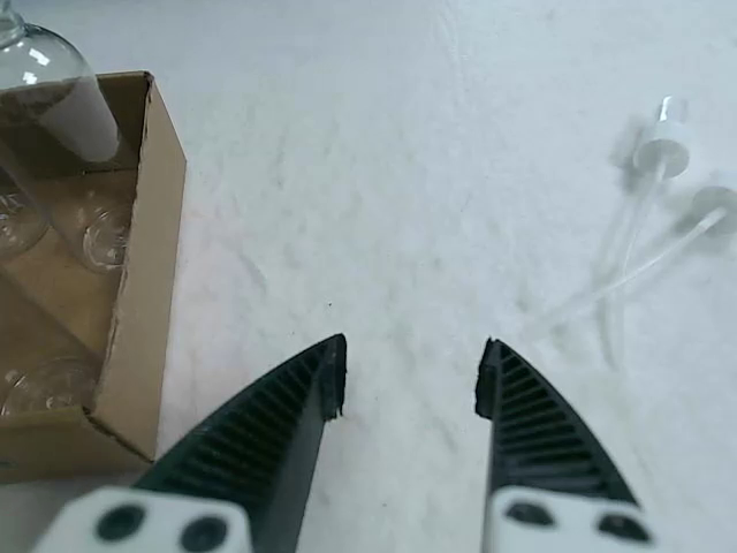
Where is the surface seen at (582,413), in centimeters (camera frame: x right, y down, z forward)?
(8.0, 5.3, 20.5)

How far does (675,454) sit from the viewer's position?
194 millimetres

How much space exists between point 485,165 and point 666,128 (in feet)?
0.309

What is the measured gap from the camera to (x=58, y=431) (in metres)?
0.150

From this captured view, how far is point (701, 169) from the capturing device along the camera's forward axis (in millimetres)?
277

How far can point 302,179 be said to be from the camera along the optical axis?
11.00 inches

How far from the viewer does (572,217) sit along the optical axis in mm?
259

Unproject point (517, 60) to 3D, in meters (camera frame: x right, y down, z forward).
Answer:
(0.089, -0.139, 0.336)

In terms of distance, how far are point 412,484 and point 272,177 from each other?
17.2cm

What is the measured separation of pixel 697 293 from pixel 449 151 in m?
0.140

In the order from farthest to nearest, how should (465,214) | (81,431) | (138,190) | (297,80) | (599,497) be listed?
(297,80) → (465,214) → (138,190) → (81,431) → (599,497)

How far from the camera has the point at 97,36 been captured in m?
0.366

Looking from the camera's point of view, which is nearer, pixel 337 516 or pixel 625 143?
pixel 337 516

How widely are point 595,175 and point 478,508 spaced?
182mm

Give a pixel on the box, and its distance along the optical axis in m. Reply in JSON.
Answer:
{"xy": [144, 265], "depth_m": 0.204}

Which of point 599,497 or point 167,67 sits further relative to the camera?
point 167,67

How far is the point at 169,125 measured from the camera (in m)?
0.259

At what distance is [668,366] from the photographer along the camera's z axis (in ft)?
0.703
